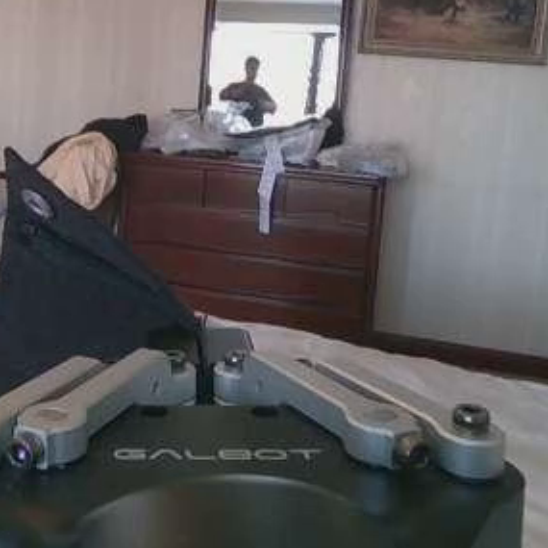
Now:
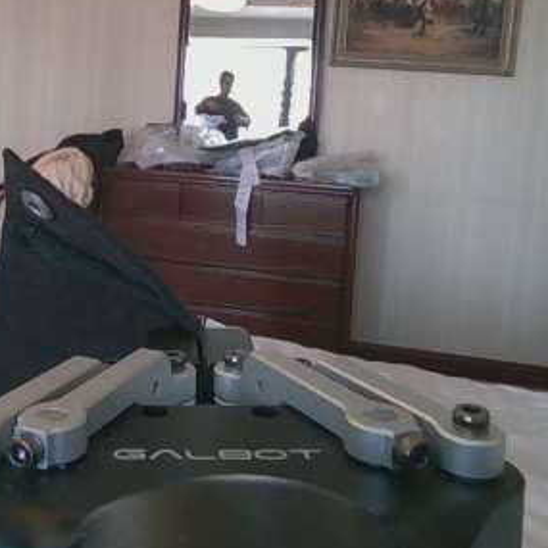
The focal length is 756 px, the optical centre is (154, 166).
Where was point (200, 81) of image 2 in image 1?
[226, 66]
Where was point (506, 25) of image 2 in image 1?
[540, 13]
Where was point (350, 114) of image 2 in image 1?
[378, 102]
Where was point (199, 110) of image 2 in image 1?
[223, 96]
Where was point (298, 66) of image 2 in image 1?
[326, 52]
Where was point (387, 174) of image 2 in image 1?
[414, 163]
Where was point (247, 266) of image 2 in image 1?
[269, 254]
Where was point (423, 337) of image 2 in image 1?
[447, 329]
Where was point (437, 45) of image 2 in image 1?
[468, 33]
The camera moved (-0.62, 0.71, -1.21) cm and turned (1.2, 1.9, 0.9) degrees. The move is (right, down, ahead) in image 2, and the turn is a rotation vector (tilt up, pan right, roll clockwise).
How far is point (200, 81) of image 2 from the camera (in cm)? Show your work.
In image 1: (226, 66)
Lens distortion: small
Without the rotation = (226, 66) rotated by (-1.2, -1.9, -0.9) degrees = (199, 81)
Disparity in x = 199 - 200 = -1 px, too small to triangulate
Depth ≈ 375.7 cm
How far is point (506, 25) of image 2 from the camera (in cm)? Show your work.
In image 1: (540, 13)
Lens distortion: small
Without the rotation = (540, 13) rotated by (-1.2, -1.9, -0.9) degrees = (505, 26)
Disparity in x = 505 - 506 = -1 px, too small to triangulate
Depth ≈ 336.6 cm
